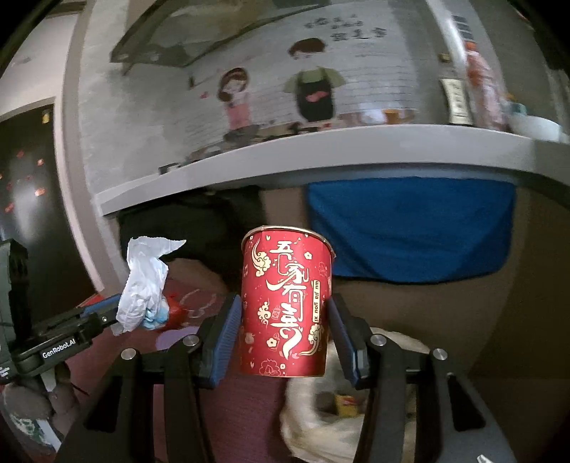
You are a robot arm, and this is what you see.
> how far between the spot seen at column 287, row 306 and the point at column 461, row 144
approximately 11.7 inches
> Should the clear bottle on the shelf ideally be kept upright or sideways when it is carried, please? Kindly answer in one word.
Upright
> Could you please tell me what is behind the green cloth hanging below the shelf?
The hanging cloth is blue, not green; what's behind it can't be seen.
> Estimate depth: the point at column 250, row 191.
approximately 15.1 inches
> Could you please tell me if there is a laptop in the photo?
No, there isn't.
